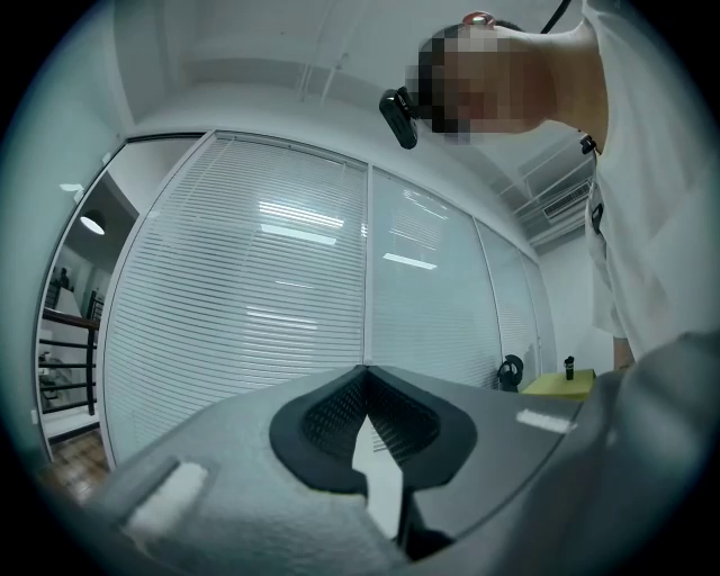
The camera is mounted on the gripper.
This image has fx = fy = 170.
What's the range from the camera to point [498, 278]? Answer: It's about 1244 millimetres away.
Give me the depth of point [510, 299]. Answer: The camera is 1238 millimetres from point [510, 299].
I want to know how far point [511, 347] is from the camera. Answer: Somewhere near 1067 millimetres.
